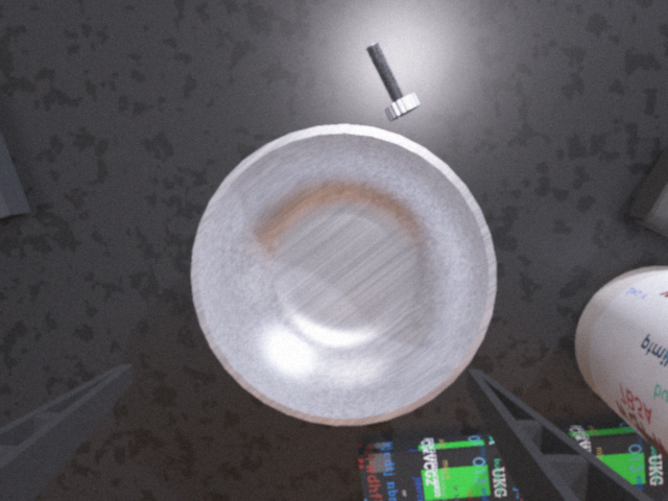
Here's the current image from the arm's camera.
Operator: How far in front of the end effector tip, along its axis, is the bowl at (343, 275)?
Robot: 10.2cm
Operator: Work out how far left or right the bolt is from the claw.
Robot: Right: 3.2cm
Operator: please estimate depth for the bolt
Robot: 20.9cm
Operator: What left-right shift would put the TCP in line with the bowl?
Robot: Right: 1.2cm
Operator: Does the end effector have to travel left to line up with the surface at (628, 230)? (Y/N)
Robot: N
